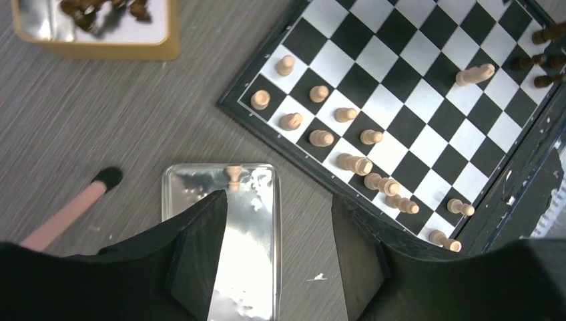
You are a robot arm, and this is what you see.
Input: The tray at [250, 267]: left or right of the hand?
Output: Easy: left.
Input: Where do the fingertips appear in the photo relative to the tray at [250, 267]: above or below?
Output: The fingertips appear above the tray at [250, 267] in the photo.
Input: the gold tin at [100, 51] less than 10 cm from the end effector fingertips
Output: nope
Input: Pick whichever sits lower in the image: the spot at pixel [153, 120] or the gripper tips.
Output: In the image, the gripper tips appear lower than the spot at pixel [153, 120].
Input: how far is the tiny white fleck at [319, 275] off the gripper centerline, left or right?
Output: It comes to 5 cm to the right.
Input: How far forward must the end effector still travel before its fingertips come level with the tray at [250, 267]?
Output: Roughly 3 cm.
